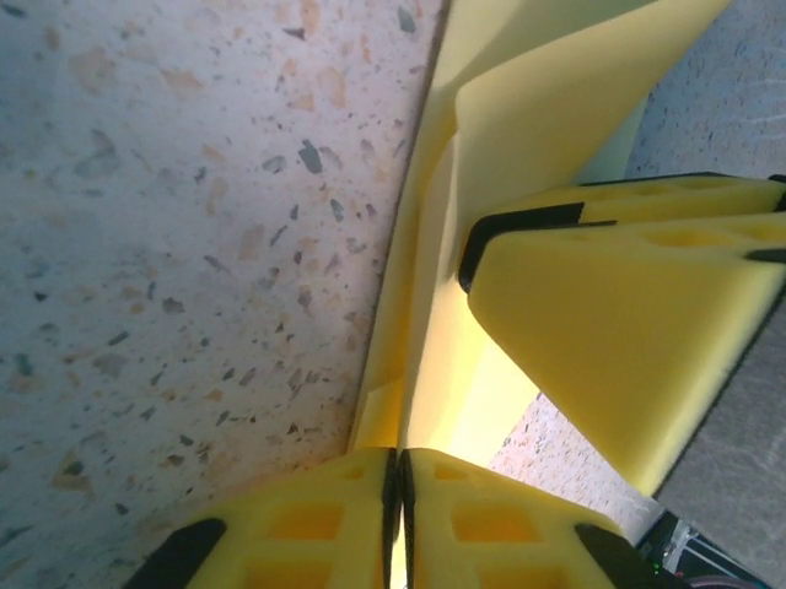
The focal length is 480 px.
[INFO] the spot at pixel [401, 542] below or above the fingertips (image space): Below.
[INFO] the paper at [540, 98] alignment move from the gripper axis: Right 2.8 cm, up 6.4 cm.
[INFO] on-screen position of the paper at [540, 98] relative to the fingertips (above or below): Above.
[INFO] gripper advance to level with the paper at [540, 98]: 3.6 cm.
